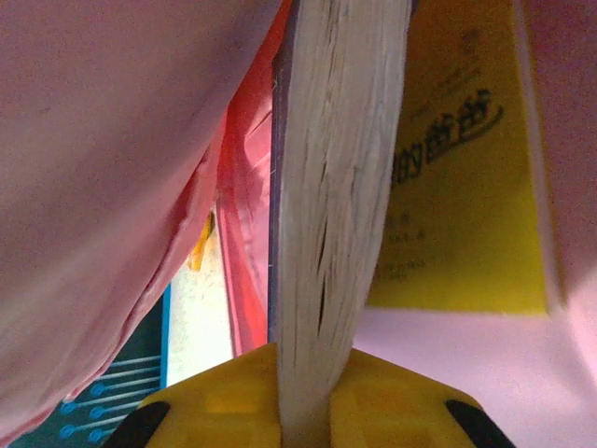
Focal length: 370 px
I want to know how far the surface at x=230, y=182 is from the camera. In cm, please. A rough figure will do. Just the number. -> 30
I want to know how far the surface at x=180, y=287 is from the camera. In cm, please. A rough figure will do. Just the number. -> 52
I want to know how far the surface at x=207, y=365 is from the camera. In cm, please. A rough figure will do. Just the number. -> 44
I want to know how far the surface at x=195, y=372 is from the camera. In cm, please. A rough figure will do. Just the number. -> 47
